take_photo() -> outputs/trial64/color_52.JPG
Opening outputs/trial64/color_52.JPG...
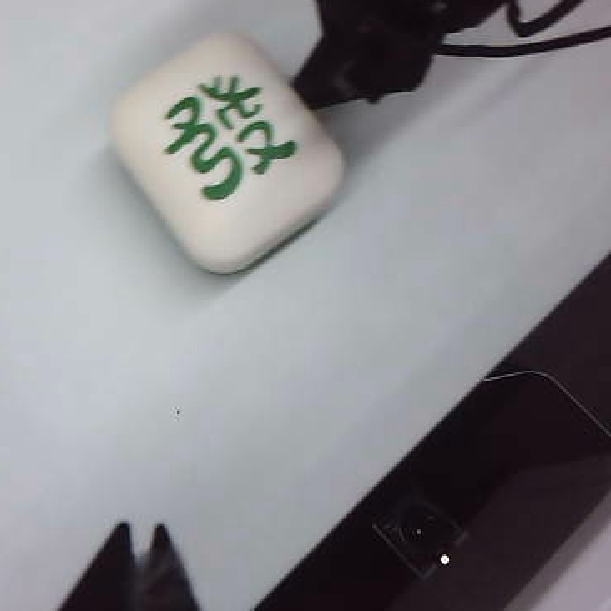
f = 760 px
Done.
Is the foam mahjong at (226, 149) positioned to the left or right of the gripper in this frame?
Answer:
right
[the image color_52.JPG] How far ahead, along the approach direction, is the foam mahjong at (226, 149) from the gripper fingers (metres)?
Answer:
0.286
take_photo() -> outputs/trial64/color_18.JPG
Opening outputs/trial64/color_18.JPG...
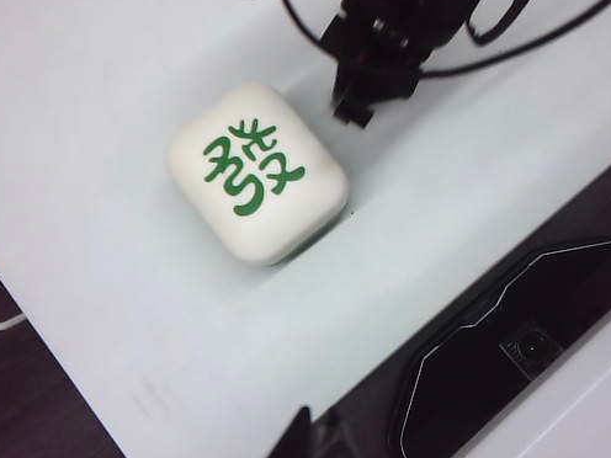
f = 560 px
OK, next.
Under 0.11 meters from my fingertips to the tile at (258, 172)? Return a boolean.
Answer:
False
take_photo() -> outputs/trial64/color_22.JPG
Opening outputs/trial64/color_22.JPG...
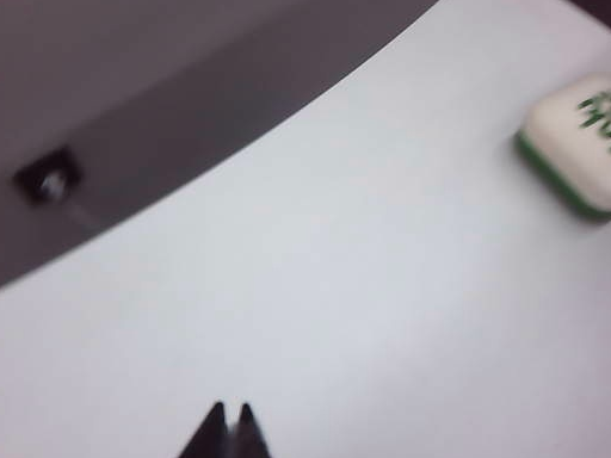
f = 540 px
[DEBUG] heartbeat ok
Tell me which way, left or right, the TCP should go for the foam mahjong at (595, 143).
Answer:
right
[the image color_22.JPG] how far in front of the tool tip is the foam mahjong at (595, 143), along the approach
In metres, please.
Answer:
0.321
